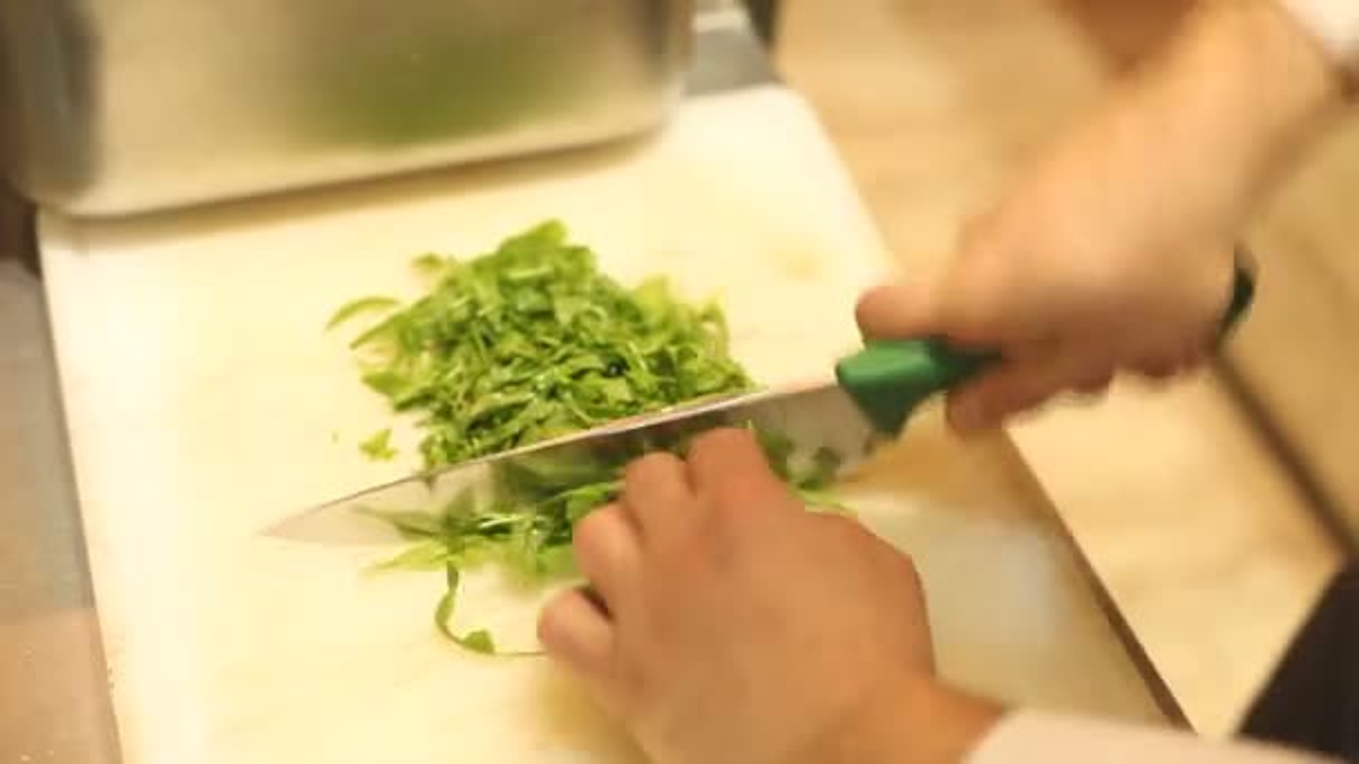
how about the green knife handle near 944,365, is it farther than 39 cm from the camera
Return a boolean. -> true
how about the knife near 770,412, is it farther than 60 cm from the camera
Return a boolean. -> true
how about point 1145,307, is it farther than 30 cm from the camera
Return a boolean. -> true
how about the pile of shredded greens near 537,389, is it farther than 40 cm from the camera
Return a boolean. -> true
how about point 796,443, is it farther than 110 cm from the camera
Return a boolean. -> false
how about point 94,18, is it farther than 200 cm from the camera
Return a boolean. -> false
